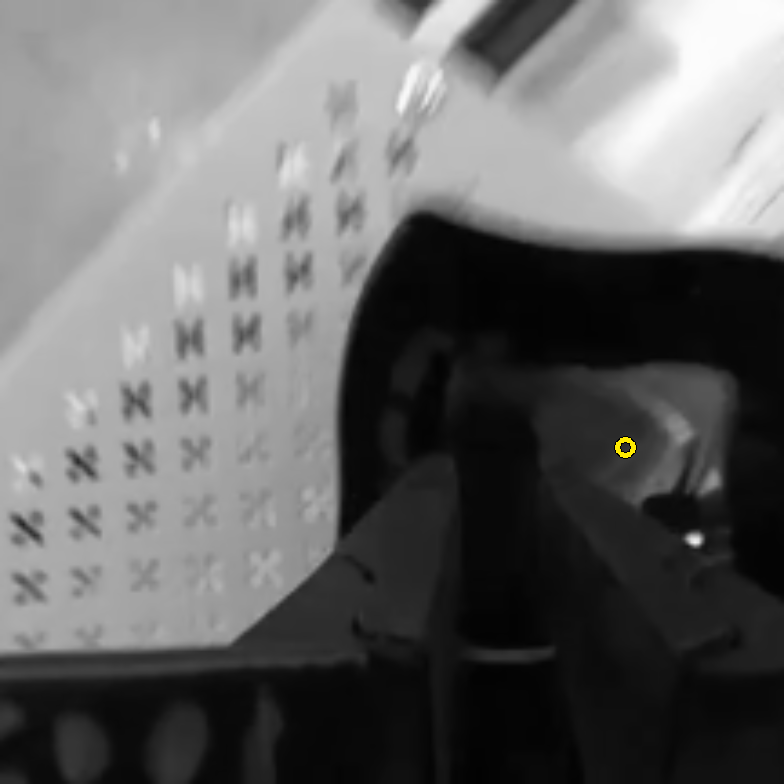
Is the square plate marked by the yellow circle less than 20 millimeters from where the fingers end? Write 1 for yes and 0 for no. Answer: 0
